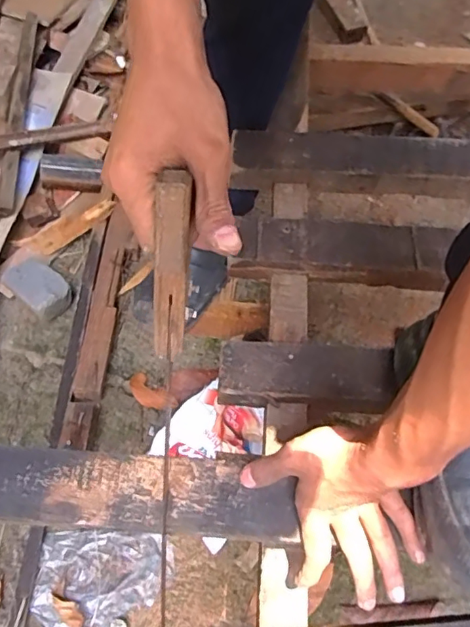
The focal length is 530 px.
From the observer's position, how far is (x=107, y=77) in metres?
1.199

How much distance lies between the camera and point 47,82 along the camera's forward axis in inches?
42.77

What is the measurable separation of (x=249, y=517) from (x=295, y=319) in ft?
0.769

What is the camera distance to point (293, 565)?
1.553 feet

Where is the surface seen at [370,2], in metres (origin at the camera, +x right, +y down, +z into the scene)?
(0.348, -0.807, 1.428)

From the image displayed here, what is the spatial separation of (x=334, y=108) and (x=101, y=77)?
20.80 inches

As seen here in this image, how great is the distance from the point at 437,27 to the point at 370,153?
3.274ft

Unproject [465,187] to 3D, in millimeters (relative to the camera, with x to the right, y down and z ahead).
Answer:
(288, -157, 692)

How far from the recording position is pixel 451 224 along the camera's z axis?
1.074m

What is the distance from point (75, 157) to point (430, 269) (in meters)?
0.741

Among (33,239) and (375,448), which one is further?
(33,239)

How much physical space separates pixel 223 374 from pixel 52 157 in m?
0.688

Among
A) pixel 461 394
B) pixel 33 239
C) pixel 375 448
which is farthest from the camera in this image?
pixel 33 239

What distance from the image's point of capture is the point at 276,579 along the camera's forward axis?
18.44 inches

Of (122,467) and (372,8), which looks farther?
(372,8)

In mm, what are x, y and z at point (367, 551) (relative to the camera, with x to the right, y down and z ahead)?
(102, 185, 412)

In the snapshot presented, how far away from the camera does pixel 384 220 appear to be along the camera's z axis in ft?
3.529

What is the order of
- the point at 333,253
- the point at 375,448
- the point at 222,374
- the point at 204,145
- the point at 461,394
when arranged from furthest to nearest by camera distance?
the point at 333,253, the point at 222,374, the point at 375,448, the point at 204,145, the point at 461,394

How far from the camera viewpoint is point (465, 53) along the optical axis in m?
0.886

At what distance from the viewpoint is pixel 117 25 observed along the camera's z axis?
129.2 cm

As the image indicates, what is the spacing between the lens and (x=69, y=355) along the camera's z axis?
2.735 ft

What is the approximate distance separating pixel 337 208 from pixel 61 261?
55.0cm

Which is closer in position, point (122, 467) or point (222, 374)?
point (122, 467)
